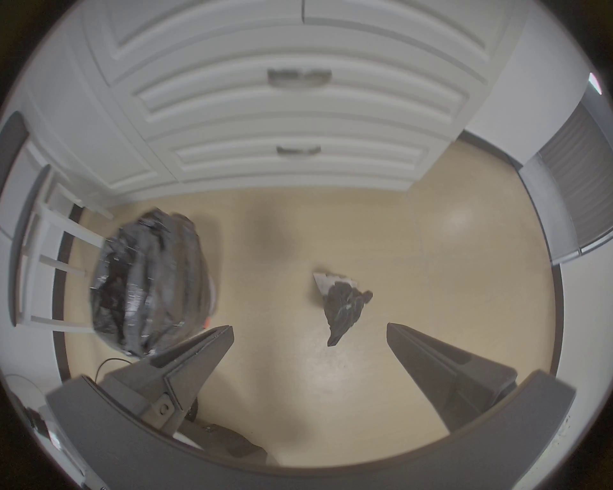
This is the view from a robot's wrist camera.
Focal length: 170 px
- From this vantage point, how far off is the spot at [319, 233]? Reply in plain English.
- Relative to the camera, the spot at [319, 233] sits at a depth of 0.486 m.
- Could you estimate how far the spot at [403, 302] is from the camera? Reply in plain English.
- The range from the camera to the spot at [403, 302] is 0.425 m.
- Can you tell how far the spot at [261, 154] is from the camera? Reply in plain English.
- Looking through the camera, the spot at [261, 154] is about 0.385 m away.
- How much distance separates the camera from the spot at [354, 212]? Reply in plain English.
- The estimated depth of the spot at [354, 212] from the camera is 0.516 m.
